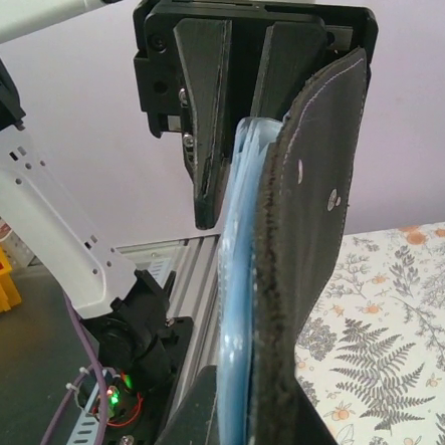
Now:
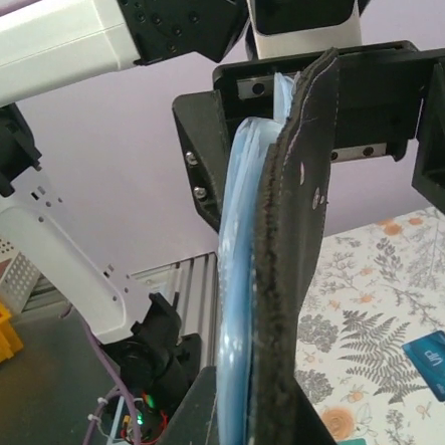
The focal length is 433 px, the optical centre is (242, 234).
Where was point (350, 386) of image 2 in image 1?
[337, 402]
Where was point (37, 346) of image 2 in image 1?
[35, 303]
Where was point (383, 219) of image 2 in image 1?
[407, 225]
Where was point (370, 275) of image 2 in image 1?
[382, 284]
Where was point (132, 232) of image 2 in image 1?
[143, 202]
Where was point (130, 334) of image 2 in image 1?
[109, 310]
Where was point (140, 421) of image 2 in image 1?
[115, 399]
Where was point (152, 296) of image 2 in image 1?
[137, 273]
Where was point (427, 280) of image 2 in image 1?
[443, 300]
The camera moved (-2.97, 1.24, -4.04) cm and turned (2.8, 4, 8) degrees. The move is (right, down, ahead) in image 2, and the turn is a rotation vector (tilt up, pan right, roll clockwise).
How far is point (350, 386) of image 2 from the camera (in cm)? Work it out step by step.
Match in image 1: (337, 402)
Lens distortion: small
With the camera's turn undone = (337, 402) rotated by (-2.8, -4, -8) degrees = (331, 411)
Disparity in y = 411 - 386 = 25 px
Pixels from centre = 411 - 234 = 177 px
Depth = (focal length · move down - pixels from centre · move ahead) / disparity = (433 · 1.24 - 177 · (-4.04)) / 25 = (536.92 - (-715.08)) / 25 = 1252 / 25 = 50.1 cm
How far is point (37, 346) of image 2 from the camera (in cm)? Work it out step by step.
Match in image 1: (35, 303)
Lens distortion: small
With the camera's turn undone = (35, 303) rotated by (-2.8, -4, -8) degrees = (8, 360)
Disparity in x = 8 - 37 = -29 px
Pixels from centre = 8 - 242 = -234 px
Depth = (focal length · move right - pixels from centre · move ahead) / disparity = (433 · (-2.97) - (-234) · (-4.04)) / (-29) = (-1286.01 - 945.36) / (-29) = -2231.37 / (-29) = 76.9 cm
